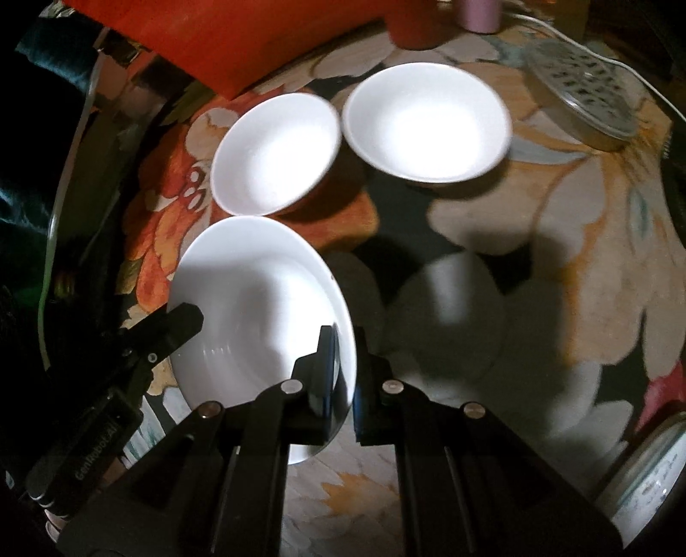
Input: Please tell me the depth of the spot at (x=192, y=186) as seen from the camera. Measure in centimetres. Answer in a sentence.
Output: The camera sees the spot at (x=192, y=186) at a depth of 26.5 cm.
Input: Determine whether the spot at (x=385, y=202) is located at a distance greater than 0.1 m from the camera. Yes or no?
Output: yes
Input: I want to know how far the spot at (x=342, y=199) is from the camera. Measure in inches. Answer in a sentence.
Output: Seen from the camera, the spot at (x=342, y=199) lies at a depth of 7.9 in.
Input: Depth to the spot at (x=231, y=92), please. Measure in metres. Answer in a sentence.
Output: Looking through the camera, the spot at (x=231, y=92) is about 0.258 m away.
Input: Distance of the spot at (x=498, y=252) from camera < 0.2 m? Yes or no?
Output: yes
